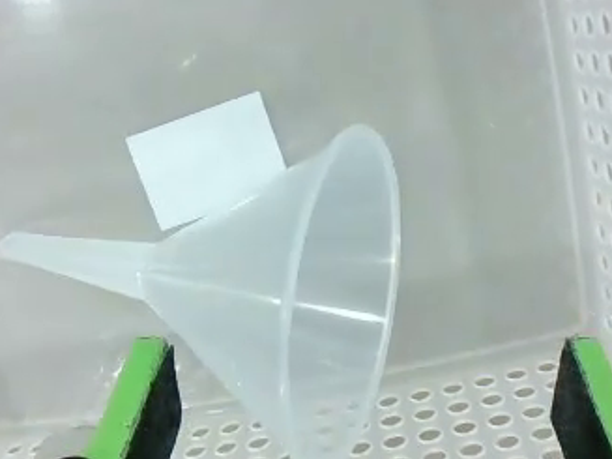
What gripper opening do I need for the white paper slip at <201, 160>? 3.5 cm
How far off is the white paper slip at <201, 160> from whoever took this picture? 23.6 cm
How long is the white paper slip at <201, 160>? 5.1 cm
